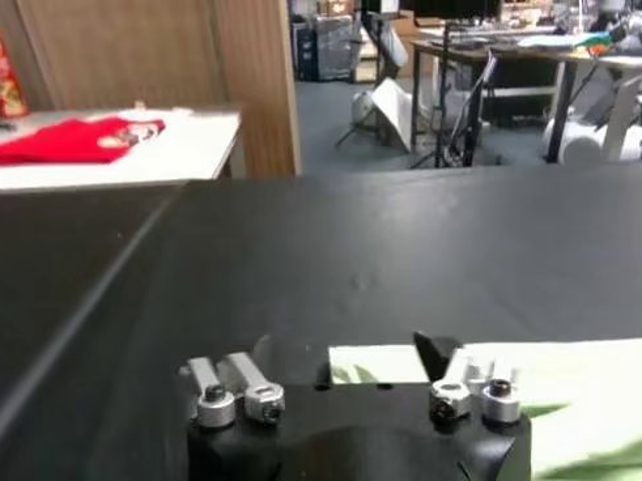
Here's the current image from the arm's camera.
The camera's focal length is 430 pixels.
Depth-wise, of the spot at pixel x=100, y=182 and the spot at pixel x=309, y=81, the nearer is the spot at pixel x=100, y=182.
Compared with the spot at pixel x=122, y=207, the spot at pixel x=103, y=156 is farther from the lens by one hundred sixty-one millimetres.
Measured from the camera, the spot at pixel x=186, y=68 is one thousand two hundred ninety millimetres away.
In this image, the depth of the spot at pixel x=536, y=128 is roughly three thousand five hundred twenty-two millimetres.
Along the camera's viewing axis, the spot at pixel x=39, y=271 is four hundred twenty-two millimetres out.
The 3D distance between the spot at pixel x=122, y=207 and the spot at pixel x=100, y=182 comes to one hundred twenty millimetres.
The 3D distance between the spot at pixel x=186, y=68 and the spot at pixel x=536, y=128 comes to three thousand one hundred fifty-seven millimetres.
